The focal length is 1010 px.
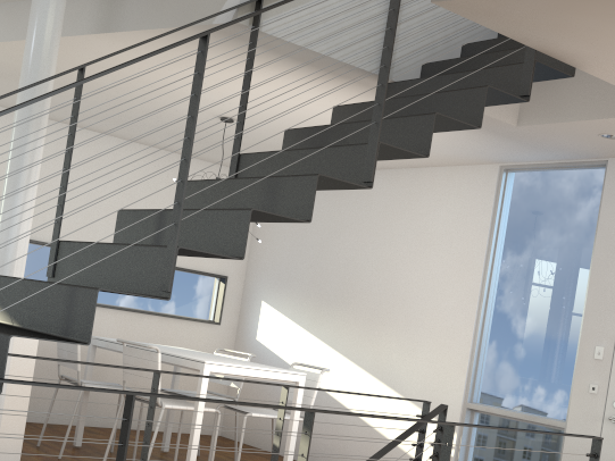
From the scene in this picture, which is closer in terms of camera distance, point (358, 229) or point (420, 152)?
point (420, 152)

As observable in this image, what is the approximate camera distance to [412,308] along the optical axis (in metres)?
6.80

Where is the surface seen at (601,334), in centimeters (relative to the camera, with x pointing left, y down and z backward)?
(-163, 58, -560)

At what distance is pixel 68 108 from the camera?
22.3ft

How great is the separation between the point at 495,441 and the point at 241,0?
3.24 m

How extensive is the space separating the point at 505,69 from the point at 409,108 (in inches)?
16.1

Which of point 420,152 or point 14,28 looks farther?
point 14,28

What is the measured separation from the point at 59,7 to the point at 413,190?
3.15 metres

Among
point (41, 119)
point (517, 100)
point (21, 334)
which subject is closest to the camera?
point (21, 334)

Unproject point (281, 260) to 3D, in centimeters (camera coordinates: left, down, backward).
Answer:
(21, 24, -805)

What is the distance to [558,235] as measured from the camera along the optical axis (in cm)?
606

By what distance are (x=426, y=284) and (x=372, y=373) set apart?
76 cm

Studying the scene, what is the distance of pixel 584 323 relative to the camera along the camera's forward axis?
5.71 meters

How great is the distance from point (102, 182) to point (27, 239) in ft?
10.4

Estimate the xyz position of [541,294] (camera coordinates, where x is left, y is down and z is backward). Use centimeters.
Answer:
(-140, 39, -607)

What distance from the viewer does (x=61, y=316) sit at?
10.1ft

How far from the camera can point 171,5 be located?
455 cm

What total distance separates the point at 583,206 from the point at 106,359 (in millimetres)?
3728

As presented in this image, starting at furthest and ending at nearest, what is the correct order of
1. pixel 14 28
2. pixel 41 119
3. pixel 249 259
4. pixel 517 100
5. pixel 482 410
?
pixel 249 259 > pixel 482 410 > pixel 14 28 > pixel 41 119 > pixel 517 100

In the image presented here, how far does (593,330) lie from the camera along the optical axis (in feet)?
18.5

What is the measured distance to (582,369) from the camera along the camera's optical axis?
565cm

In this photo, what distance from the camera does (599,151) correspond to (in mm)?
5679

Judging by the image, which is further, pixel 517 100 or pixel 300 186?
pixel 517 100
